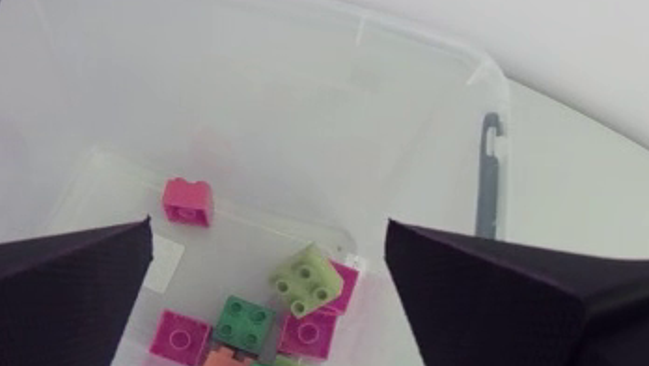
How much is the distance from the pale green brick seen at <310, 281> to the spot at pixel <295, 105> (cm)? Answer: 11.1 centimeters
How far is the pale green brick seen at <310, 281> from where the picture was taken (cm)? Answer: 26.5 centimeters
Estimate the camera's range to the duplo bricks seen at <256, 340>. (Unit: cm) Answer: 24.7 centimeters
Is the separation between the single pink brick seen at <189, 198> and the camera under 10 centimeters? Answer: no
